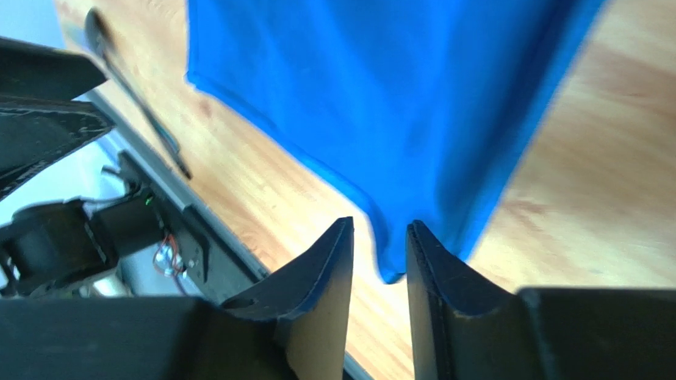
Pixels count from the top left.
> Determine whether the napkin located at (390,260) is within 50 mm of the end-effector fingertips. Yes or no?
No.
